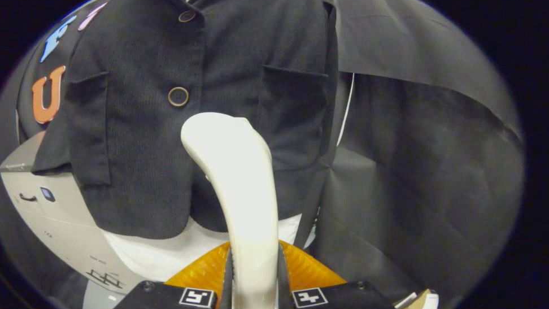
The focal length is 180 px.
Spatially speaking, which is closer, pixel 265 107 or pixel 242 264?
pixel 242 264

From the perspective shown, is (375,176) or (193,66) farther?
(375,176)

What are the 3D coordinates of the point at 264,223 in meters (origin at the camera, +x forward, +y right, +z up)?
(0.113, -0.006, -0.053)

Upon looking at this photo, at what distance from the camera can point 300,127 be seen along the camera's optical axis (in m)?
0.218

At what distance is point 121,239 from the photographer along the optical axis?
174 millimetres

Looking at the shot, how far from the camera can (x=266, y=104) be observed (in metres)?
0.197

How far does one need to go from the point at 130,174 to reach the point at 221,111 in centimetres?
13.3

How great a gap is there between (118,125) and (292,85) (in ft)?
0.668

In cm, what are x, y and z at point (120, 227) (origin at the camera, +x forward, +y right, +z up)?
(15.8, -20.8, -10.9)

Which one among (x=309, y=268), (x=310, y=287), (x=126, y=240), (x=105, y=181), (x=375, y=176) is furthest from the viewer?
(x=375, y=176)

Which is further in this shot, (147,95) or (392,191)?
(392,191)

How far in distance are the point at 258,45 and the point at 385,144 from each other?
66.4 centimetres

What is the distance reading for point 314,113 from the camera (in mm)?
217

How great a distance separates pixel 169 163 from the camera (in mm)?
173

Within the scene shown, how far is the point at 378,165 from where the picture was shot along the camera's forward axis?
2.229 feet

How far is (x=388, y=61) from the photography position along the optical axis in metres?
0.459

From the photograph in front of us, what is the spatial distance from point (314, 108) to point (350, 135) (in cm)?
68.8

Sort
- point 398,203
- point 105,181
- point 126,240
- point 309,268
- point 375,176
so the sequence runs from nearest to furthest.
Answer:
point 309,268 < point 105,181 < point 126,240 < point 398,203 < point 375,176

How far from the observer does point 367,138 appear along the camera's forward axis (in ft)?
2.383

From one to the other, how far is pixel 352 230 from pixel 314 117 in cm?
80.9

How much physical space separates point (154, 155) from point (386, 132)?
2.456 ft

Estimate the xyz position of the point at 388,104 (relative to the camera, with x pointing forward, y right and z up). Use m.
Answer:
(0.590, 0.456, 0.236)

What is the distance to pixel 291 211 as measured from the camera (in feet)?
0.835
